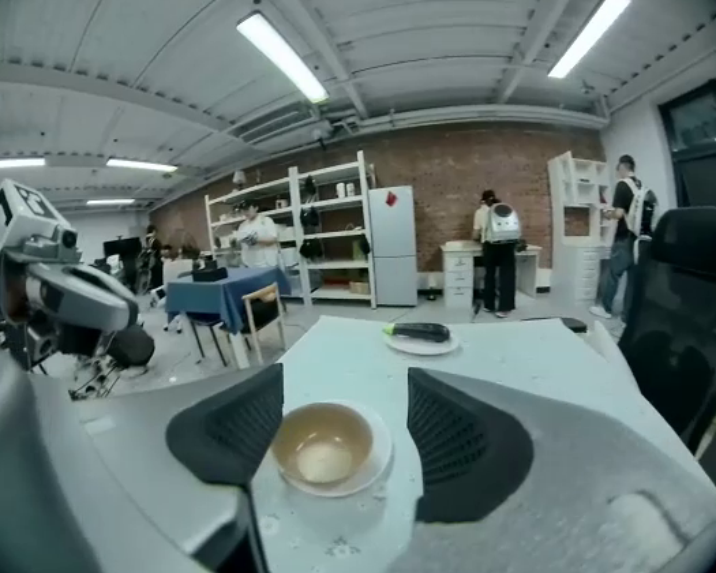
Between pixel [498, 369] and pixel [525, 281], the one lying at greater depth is pixel [525, 281].
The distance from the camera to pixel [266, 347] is 1.88 meters.
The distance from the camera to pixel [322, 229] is 3.17 meters.
